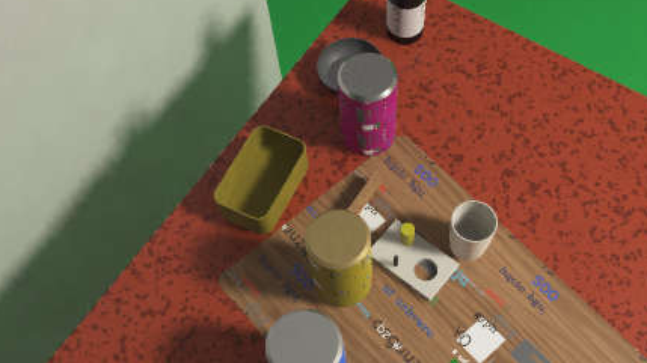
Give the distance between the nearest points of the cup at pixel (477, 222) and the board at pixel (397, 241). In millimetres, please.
8mm.
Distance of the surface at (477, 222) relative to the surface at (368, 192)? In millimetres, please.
130mm.
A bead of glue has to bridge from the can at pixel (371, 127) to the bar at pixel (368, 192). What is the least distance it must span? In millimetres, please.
31mm.
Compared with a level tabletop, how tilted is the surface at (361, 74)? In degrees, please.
0 degrees.
